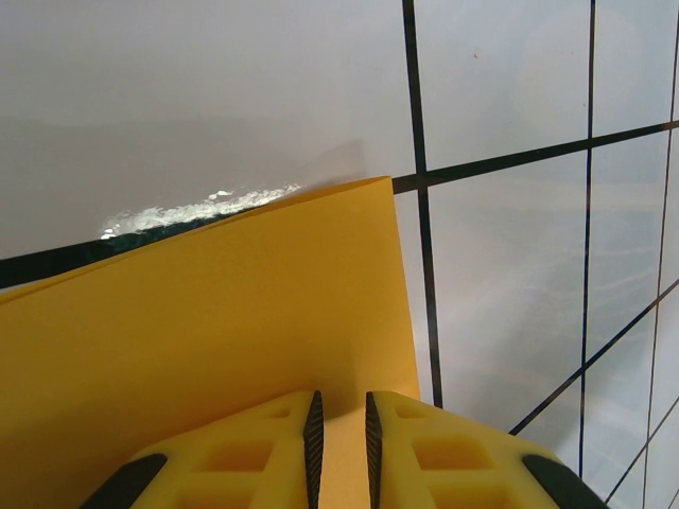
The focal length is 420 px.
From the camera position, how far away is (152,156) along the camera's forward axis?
0.068 meters

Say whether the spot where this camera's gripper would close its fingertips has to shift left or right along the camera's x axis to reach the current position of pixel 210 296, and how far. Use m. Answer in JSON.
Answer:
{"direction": "left", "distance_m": 0.024}

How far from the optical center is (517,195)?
136 millimetres

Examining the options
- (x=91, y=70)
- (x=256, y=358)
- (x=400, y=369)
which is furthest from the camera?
(x=400, y=369)

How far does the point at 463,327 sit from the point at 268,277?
71 millimetres

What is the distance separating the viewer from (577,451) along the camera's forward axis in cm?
19.9

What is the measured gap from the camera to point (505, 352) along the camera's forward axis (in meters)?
0.145

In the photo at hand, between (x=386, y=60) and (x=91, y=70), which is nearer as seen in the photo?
(x=91, y=70)

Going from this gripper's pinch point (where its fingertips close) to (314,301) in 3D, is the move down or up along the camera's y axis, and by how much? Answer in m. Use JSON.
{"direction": "up", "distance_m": 0.025}

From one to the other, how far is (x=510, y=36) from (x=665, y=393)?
0.937 feet

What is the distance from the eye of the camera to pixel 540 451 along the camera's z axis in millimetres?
65

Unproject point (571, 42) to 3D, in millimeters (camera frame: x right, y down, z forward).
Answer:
(82, -75, 146)

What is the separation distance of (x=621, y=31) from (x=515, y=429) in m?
0.165

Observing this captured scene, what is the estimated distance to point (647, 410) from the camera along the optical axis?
263 mm

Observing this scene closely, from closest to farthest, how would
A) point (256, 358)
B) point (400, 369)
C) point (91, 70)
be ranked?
point (91, 70) → point (256, 358) → point (400, 369)

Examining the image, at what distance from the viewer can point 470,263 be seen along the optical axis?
0.125m

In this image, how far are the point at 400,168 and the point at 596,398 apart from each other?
0.177m

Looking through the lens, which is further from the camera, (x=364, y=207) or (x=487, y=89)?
(x=487, y=89)

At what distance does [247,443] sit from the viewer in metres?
0.070

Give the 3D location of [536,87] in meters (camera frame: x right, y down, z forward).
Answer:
(0.065, -0.055, 0.135)

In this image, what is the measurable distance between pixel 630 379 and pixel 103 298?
0.270 m

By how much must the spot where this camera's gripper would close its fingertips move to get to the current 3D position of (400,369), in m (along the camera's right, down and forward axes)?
(0.015, -0.005, 0.013)

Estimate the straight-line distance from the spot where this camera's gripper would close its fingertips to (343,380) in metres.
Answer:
0.006

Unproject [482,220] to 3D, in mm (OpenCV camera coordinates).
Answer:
(43, -11, 126)

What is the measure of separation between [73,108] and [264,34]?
0.036m

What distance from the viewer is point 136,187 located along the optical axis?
6.7 cm

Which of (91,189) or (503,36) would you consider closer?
(91,189)
